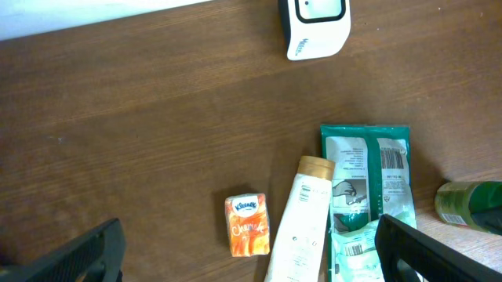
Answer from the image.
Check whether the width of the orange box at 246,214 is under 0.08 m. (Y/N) Y
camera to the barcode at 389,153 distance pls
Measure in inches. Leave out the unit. 14.8
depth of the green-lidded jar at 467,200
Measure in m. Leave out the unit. 0.322
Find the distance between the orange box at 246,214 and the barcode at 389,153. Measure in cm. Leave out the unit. 22.9
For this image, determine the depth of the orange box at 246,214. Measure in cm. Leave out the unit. 33.6
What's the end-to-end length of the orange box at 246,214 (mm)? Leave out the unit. 79
